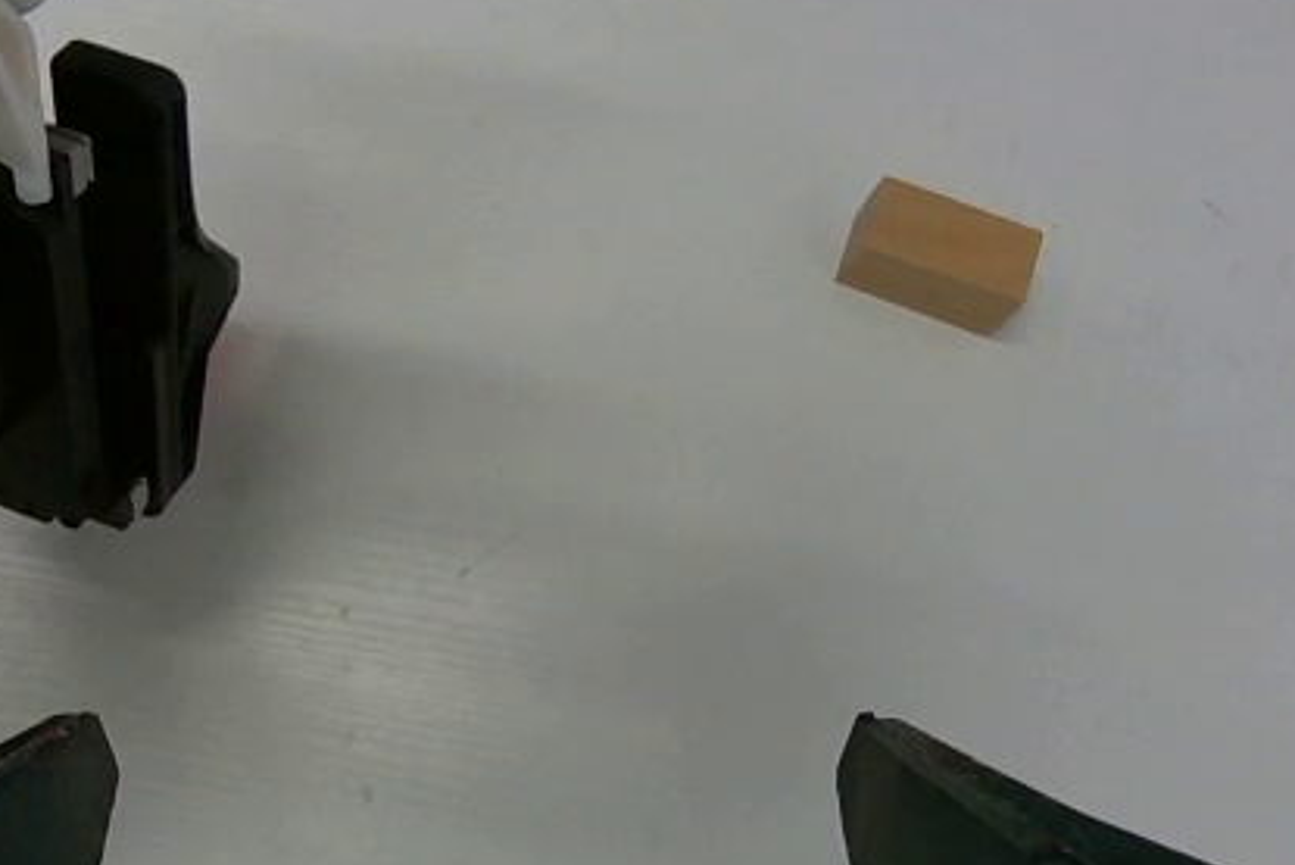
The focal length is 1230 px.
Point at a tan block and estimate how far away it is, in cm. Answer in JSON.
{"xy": [940, 254], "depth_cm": 35.1}
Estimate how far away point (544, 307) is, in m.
0.368
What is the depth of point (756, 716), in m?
0.347
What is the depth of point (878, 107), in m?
0.386
